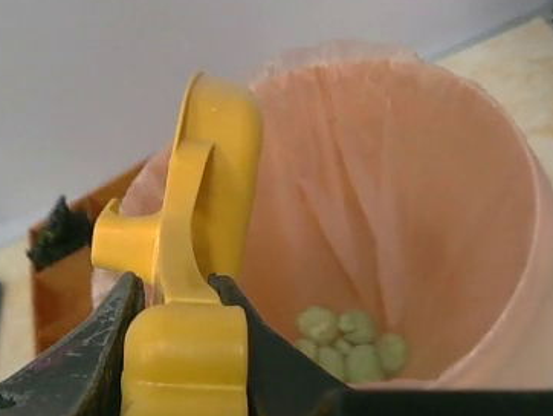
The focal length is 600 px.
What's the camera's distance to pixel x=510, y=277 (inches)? Approx. 11.7 inches
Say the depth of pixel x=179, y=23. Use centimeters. Approx. 64.1 centimeters
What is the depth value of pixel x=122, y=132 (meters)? Approx. 0.732 meters
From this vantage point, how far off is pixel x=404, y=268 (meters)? Approx. 0.425 meters
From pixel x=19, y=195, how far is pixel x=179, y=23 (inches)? Approx. 13.1 inches
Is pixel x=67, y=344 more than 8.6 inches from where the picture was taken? No
